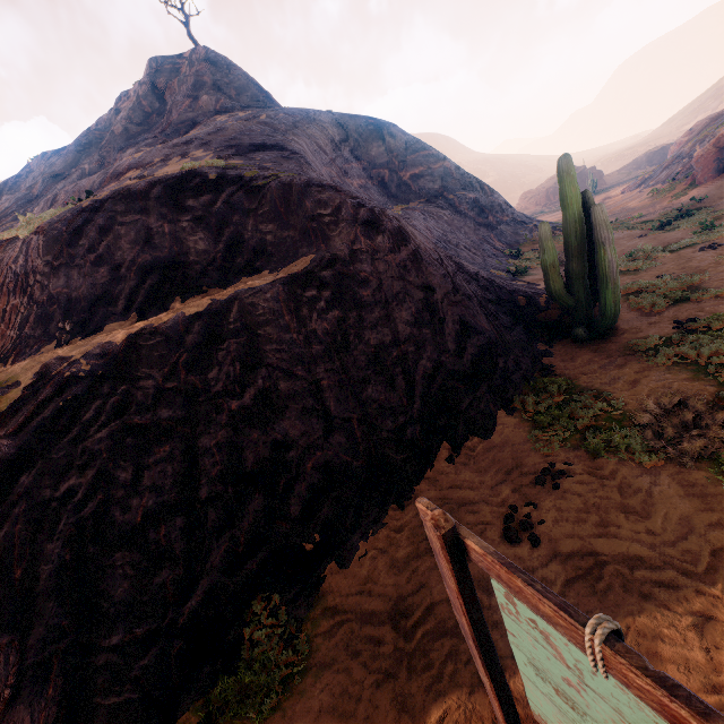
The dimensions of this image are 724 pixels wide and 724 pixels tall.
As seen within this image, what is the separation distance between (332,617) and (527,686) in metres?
2.65

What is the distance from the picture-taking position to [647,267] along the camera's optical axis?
12.5m

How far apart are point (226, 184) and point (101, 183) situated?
36.1 feet

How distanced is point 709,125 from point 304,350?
45047 mm

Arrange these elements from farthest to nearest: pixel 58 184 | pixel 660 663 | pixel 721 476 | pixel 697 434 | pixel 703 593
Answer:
pixel 58 184 → pixel 697 434 → pixel 721 476 → pixel 703 593 → pixel 660 663

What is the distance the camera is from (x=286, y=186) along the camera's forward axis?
28.0 feet

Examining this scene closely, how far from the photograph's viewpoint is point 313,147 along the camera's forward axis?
60.7ft

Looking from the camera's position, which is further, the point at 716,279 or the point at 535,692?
the point at 716,279

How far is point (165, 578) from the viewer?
13.3 ft

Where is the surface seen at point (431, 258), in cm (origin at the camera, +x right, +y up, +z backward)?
(157, 233, -815)

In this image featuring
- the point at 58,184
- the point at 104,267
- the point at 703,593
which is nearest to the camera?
the point at 703,593

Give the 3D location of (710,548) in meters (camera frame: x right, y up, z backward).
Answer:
(3.42, -1.82, -3.54)

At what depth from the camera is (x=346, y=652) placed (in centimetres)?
371

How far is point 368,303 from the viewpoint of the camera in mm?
6953

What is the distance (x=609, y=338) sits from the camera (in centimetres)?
830

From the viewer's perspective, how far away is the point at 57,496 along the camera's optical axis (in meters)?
4.27

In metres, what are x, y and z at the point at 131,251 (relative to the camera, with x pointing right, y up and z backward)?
(-4.93, 2.36, -7.75)

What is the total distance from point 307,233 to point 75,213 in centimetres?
534

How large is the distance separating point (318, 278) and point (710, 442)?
6.23 metres

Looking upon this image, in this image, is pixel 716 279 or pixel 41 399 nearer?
pixel 41 399

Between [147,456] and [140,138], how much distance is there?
2700 cm

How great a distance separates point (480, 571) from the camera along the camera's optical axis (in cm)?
396

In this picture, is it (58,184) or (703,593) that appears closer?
(703,593)
